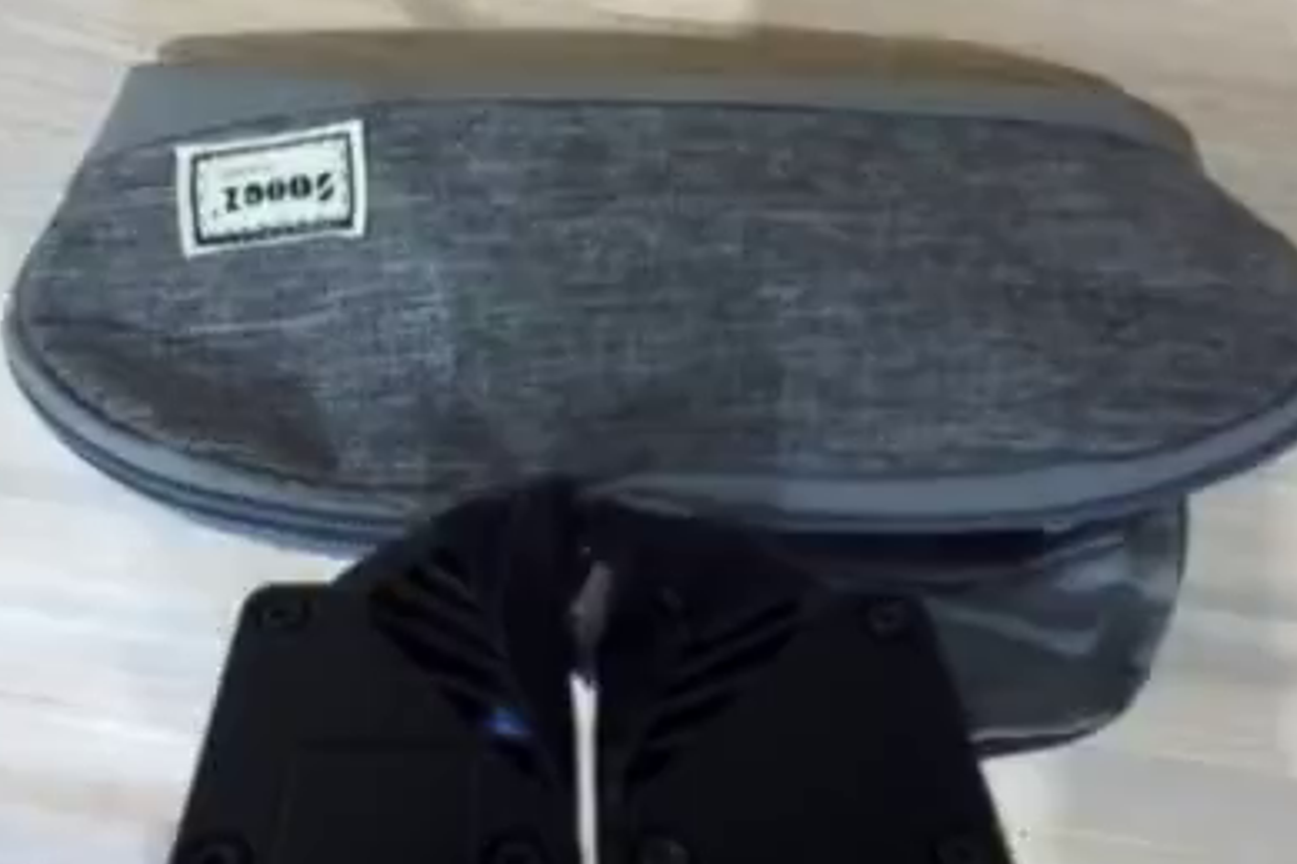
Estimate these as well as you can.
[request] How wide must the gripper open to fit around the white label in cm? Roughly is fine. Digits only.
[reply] 2
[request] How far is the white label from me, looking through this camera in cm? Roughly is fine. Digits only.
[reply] 22
